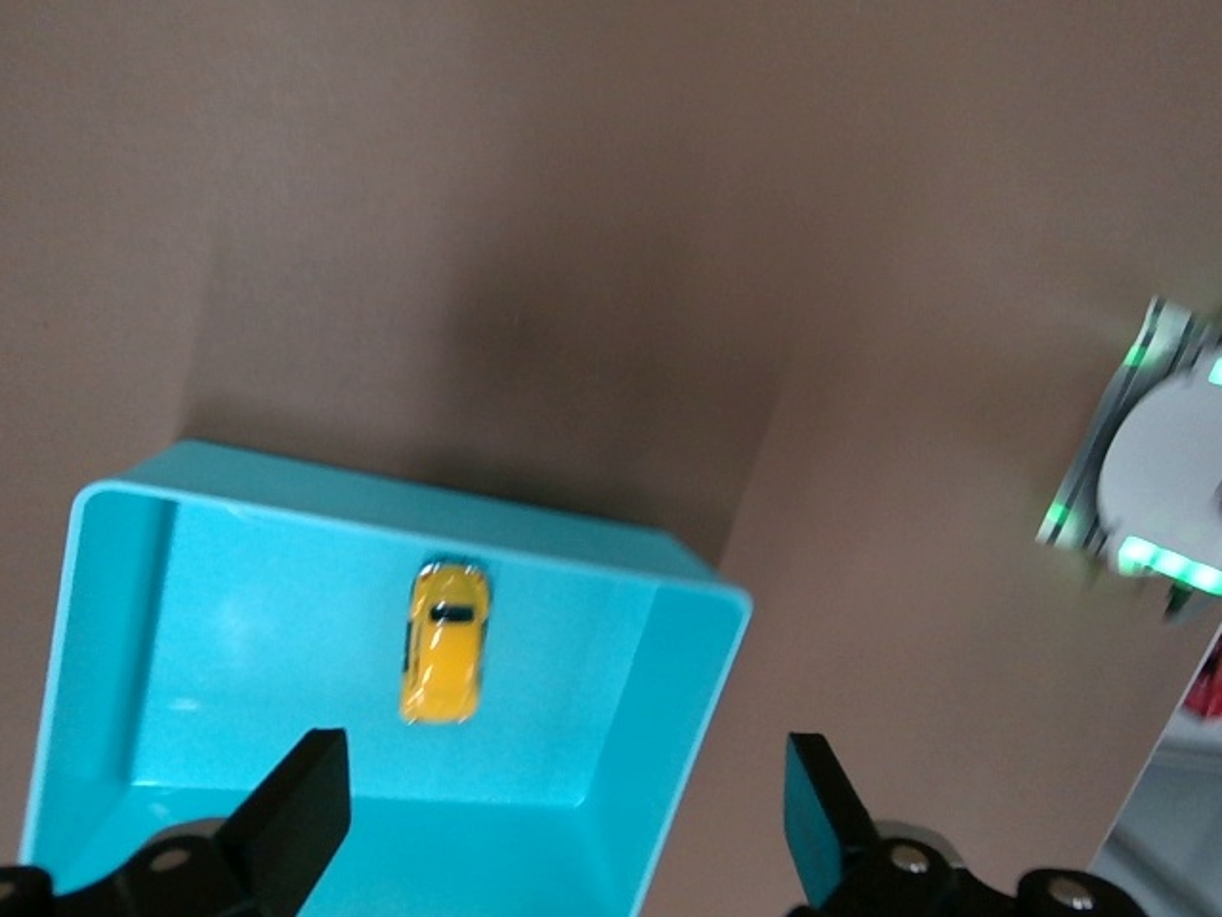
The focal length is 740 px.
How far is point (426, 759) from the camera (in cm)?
48.9
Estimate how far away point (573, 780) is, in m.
0.529
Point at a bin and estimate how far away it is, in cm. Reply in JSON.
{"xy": [680, 650], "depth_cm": 45.6}
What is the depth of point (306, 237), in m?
0.379
